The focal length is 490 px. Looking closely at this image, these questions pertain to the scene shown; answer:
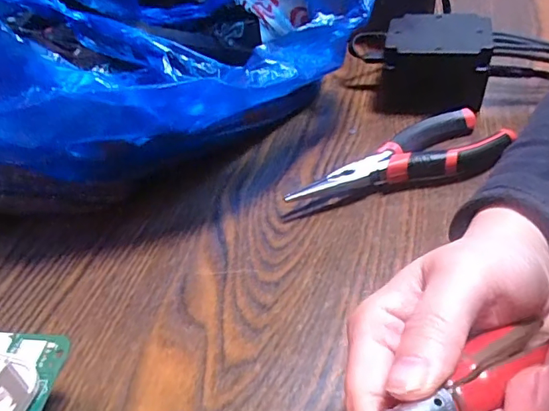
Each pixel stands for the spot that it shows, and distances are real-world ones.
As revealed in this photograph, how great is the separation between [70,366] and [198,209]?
0.123 meters

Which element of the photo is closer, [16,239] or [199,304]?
[199,304]

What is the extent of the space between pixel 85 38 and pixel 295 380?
0.774 feet

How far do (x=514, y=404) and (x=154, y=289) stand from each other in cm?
19.5

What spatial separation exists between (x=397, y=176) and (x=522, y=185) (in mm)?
99

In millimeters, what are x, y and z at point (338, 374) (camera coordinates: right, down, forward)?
(30, 80, 230)

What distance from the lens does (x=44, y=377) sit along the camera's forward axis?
0.207 metres

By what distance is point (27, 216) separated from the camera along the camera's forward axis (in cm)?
33.0

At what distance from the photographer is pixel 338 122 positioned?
38.8 cm

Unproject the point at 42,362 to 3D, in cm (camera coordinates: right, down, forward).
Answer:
(-10.2, 6.9, 21.2)

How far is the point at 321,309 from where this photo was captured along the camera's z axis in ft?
0.846

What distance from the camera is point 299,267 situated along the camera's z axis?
281mm

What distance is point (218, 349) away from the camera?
9.69 inches

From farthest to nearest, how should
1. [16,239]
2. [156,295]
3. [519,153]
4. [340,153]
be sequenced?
[340,153], [16,239], [156,295], [519,153]

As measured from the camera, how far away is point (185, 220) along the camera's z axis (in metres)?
0.318

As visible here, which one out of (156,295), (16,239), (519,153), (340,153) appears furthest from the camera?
(340,153)

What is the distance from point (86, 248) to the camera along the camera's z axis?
30.7cm

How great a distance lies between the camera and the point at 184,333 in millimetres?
255

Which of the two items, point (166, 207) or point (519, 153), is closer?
point (519, 153)

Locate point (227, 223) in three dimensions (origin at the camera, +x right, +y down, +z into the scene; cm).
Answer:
(-3.0, 1.2, 31.3)

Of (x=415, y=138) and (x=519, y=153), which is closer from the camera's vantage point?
(x=519, y=153)

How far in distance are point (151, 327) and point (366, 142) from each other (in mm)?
206

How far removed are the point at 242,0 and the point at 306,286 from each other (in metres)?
0.289
